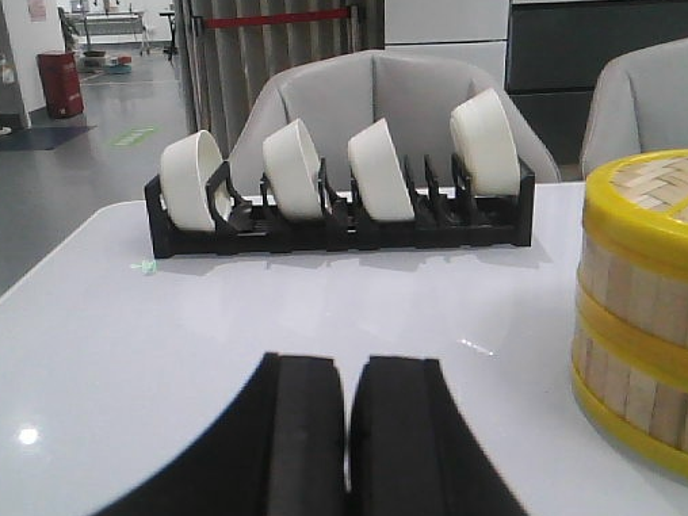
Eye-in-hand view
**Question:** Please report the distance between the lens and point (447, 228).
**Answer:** about 69.8 cm

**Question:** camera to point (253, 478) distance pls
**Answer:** about 8.3 cm

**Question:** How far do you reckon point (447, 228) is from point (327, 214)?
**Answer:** about 12.9 cm

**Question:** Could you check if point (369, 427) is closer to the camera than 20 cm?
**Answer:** yes

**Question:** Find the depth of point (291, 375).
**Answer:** about 10.7 cm

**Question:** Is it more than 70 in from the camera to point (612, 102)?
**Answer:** no

